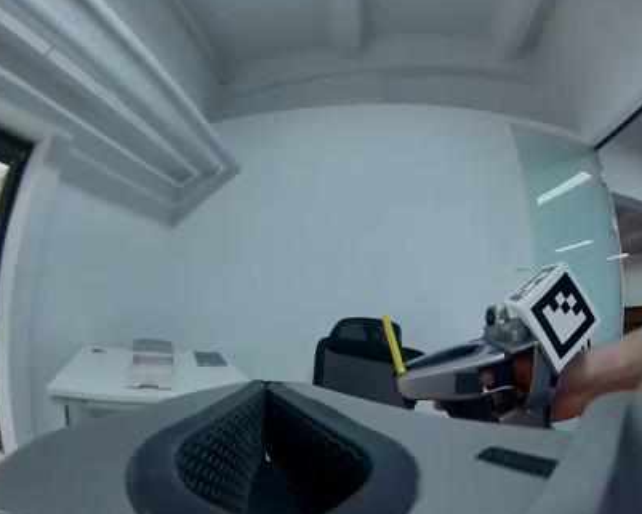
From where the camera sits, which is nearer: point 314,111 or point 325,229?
point 325,229

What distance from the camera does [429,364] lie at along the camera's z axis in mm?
253

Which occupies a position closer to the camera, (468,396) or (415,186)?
(468,396)

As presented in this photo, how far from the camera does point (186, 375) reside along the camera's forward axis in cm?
88.2

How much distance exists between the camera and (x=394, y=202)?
1417 millimetres

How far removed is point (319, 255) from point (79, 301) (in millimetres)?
1352

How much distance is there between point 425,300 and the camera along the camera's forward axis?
129.6 centimetres

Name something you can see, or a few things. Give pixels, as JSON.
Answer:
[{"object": "knife", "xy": [394, 343]}]

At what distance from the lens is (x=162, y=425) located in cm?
5.2

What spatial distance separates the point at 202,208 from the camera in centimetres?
156.7

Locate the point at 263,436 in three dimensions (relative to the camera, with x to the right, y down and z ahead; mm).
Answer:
(-22, 79, 89)

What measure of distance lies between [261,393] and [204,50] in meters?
2.514

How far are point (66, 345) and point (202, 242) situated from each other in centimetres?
104.6

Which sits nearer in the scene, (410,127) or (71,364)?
(71,364)

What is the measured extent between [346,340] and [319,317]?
11.56 inches

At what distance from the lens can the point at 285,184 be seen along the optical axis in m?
1.520

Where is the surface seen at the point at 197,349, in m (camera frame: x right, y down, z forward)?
(-0.783, 0.617, 1.370)

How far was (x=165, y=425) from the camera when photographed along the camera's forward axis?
0.172ft
